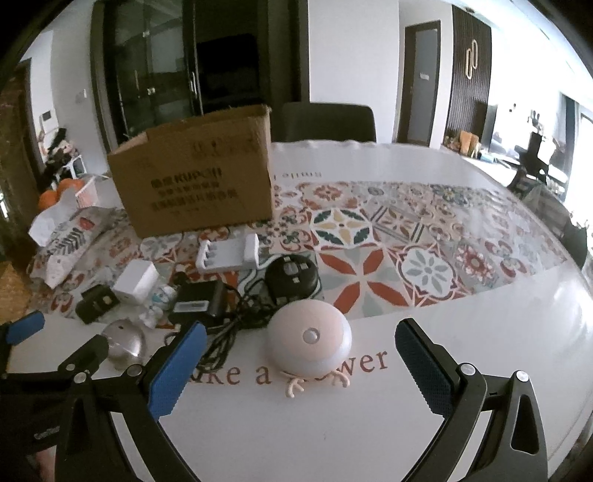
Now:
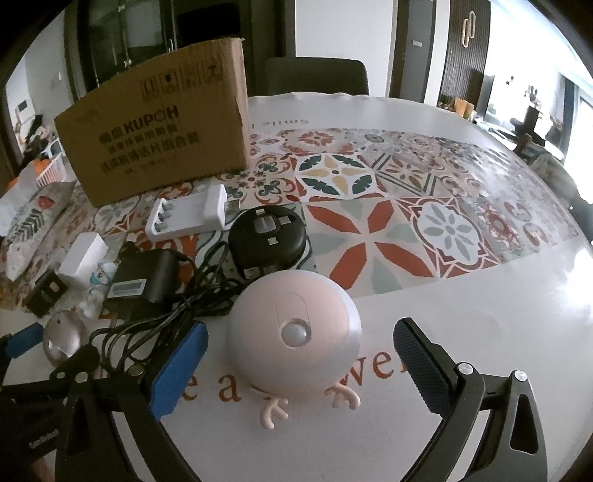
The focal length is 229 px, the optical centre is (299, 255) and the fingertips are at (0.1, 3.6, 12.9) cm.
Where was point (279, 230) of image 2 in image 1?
[300, 273]
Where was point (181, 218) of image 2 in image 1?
[224, 258]
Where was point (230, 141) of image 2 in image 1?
[261, 199]
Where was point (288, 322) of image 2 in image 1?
[307, 329]
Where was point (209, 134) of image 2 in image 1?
[245, 192]
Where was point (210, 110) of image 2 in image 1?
[247, 174]
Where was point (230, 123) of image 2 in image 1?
[262, 185]
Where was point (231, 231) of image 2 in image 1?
[267, 271]
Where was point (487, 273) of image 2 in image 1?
[456, 302]
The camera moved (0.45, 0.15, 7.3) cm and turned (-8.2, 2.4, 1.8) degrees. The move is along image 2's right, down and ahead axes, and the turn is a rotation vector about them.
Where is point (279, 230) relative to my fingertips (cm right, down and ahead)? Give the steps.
Match in image 1: (300, 273)
Lens distortion: small
Without the rotation = (300, 273) rotated by (8.2, -2.4, -1.8) degrees = (290, 240)
Parallax in x = 290 - 279 = 11 px
Pixels from centre = 290 - 299 = -9 px
Depth = (focal length * move right - pixels from centre * move ahead) / parallax = (229 * 0.45 - (-9) * 7.3) / 11 = (103.05 - (-65.7)) / 11 = 168.75 / 11 = 15.3 cm
Right of the camera = (x - centre x) * depth / focal length = (279 - 299) * 15.3 / 229 = -1.3 cm
Down from the camera = (y - centre y) * depth / focal length = (230 - 255) * 15.3 / 229 = -1.7 cm
From the fingertips = (right, down, depth) - fingertips = (-1.3, -1.7, 15.3) - (0.1, 3.6, 12.9) = (-1.4, -5.3, 2.4) cm
Would closing now pinch that exact spot? no
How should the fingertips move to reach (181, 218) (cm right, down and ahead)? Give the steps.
Match in image 1: (224, 258)
Lens distortion: too large to triangulate
Depth ~ 18.0 cm
Right of the camera ~ -10.4 cm
Down from the camera ~ -3.2 cm
From the fingertips = (right, down, depth) - fingertips = (-10.4, -3.2, 18.0) - (0.1, 3.6, 12.9) = (-10.5, -6.8, 5.1) cm
Would closing now pinch that exact spot? no
